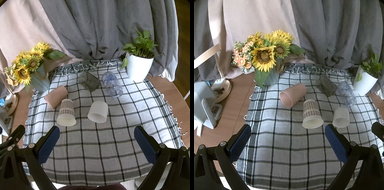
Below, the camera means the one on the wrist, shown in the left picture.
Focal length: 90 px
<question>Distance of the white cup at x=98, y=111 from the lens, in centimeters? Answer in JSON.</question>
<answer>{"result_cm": 29.8}</answer>
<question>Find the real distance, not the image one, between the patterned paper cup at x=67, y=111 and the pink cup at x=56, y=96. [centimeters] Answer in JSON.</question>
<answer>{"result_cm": 12.0}</answer>
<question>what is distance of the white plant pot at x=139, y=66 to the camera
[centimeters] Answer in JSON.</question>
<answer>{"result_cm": 36.7}</answer>
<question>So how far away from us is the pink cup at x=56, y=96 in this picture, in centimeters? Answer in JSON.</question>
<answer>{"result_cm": 38.2}</answer>
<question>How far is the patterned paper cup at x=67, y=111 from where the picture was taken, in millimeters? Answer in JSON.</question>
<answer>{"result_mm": 311}</answer>
